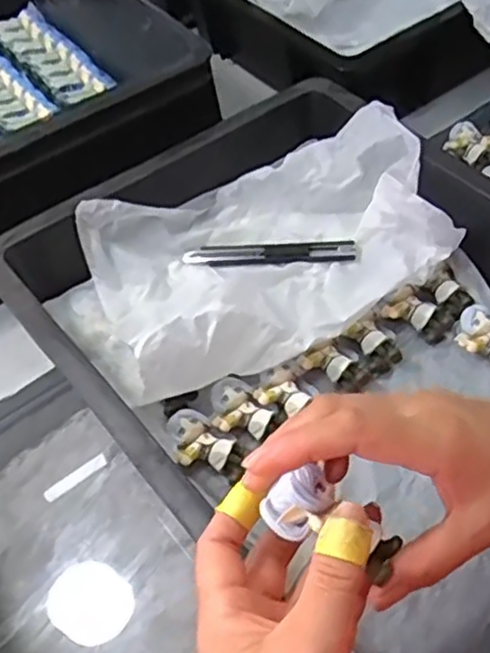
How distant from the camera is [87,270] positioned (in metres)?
0.523

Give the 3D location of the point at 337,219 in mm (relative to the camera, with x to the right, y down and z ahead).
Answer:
(77, -86, 547)

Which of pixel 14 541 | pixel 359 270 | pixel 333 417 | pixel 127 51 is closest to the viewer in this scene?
pixel 333 417

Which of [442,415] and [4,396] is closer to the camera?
[442,415]

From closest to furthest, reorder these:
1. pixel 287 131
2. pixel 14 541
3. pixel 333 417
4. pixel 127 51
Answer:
pixel 333 417
pixel 14 541
pixel 287 131
pixel 127 51

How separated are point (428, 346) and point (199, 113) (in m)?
0.287

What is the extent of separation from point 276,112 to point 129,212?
155mm

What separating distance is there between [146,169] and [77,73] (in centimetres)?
27.3

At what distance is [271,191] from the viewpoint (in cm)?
56.0

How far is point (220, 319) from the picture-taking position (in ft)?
1.435

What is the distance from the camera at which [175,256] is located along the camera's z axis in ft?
1.790

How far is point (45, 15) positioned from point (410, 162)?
0.514 meters

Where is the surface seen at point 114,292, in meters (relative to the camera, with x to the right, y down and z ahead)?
(-0.094, -0.024, 0.528)

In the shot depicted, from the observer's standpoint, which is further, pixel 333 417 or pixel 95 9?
pixel 95 9

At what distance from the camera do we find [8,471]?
48.1cm

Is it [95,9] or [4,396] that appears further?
[95,9]

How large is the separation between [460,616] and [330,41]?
604 mm

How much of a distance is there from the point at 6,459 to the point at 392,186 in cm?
33.5

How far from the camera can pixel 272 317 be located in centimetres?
46.5

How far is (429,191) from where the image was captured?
50.6 cm

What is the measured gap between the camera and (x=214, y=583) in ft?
0.853

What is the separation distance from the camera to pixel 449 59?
0.619 m

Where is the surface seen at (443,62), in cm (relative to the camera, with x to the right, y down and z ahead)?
(18.6, -24.3, 62.1)
